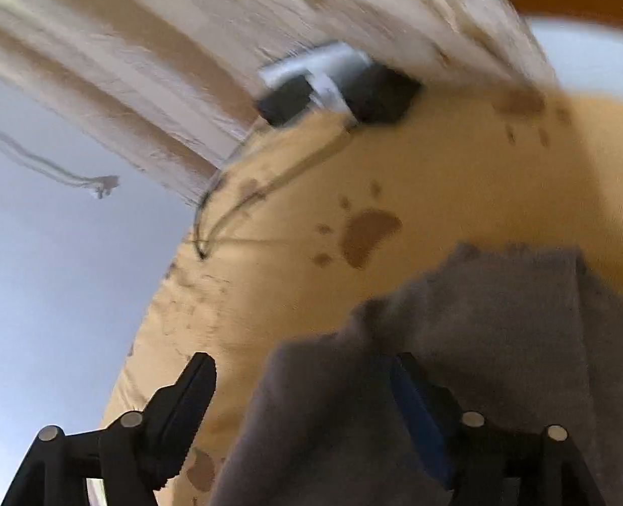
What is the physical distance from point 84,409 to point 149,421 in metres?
1.258

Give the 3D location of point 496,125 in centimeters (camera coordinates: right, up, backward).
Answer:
(12.8, 9.0, -17.4)

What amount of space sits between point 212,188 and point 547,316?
37.9 centimetres

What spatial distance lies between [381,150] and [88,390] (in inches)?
48.19

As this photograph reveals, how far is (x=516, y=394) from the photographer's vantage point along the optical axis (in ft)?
0.301

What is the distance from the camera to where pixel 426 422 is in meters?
0.074

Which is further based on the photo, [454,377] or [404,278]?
[404,278]

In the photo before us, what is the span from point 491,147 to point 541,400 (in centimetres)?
15.4

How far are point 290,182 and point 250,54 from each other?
0.224 m

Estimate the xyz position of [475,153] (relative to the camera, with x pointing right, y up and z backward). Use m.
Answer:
(0.107, 0.067, -0.176)

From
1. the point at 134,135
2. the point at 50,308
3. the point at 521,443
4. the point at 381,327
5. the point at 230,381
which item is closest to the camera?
the point at 521,443

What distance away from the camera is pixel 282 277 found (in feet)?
0.757

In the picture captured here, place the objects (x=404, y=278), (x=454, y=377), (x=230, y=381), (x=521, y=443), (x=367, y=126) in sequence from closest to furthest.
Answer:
(x=521, y=443) < (x=454, y=377) < (x=404, y=278) < (x=230, y=381) < (x=367, y=126)

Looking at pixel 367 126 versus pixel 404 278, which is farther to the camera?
pixel 367 126

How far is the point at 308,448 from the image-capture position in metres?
0.126

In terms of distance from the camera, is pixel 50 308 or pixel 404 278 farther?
pixel 50 308

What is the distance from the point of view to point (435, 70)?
6.79 inches

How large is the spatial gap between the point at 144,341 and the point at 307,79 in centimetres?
36.0

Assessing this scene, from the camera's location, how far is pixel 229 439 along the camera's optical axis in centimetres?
18.6

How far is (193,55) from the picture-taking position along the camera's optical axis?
35.5 cm

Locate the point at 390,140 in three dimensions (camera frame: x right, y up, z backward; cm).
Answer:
(6.2, 8.9, -22.9)

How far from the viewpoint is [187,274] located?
1.060 feet

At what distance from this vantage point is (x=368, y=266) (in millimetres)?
189
